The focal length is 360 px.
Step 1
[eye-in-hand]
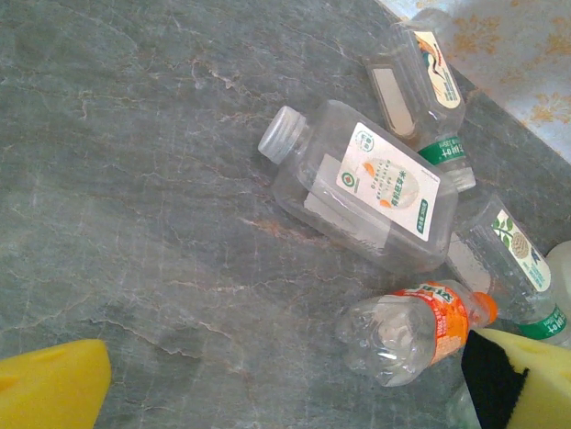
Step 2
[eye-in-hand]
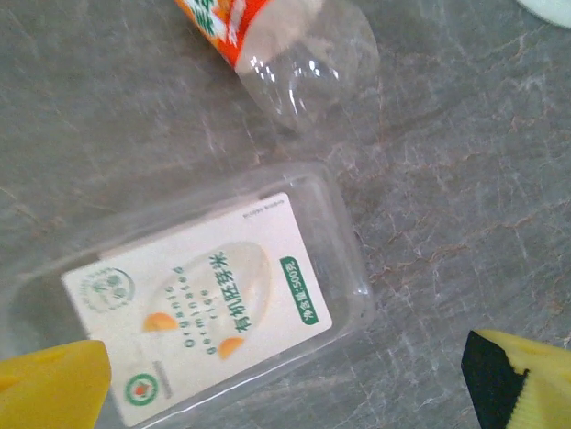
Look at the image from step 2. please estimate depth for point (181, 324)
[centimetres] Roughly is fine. 13 cm
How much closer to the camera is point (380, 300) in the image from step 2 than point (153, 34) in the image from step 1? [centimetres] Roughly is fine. 6 cm
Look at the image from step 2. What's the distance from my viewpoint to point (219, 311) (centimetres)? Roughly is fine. 14 cm
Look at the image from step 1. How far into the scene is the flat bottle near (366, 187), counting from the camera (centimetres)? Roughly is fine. 26 cm
